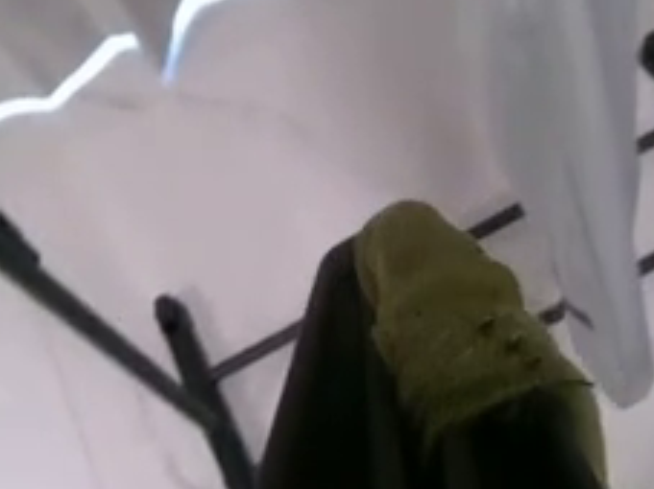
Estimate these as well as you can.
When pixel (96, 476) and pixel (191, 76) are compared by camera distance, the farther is pixel (191, 76).
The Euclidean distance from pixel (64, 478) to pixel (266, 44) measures 0.7 m.
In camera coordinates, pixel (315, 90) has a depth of 1.3 m.
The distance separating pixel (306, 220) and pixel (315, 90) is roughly 0.2 m.
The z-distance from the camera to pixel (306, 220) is 1.2 m.
